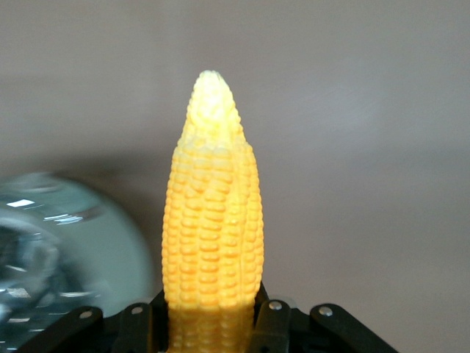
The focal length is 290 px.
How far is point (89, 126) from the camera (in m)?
0.362
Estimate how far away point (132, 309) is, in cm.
11.5
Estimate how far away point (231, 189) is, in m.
0.117
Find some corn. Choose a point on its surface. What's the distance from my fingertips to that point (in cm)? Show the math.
Where the fingertips would meet: pixel (218, 281), depth ≈ 16.4 cm
Corn: pixel (213, 257), depth ≈ 11.5 cm
Ahead = object depth − fingertip depth = 11.5 − 16.4 = -4.9 cm
Right of the fingertips ≈ 0.1 cm
Down from the fingertips ≈ -2.8 cm
Straight-line distance = √(ahead² + right² + down²) = √((-4.9)² + 0.1² + (-2.8)²) = 5.6 cm
